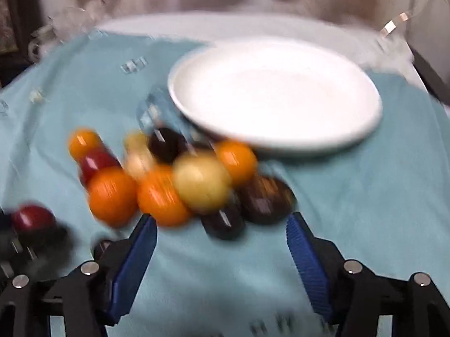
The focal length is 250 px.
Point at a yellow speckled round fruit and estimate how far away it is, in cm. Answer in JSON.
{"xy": [201, 180], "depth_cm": 15.8}
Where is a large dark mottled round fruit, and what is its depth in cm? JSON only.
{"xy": [267, 200], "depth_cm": 18.3}
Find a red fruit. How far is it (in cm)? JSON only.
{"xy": [97, 160], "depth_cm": 20.0}
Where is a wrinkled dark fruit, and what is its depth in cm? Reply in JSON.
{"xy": [226, 225], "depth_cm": 16.9}
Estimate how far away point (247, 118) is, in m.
0.278
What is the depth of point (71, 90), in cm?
36.6
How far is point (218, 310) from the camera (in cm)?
14.0
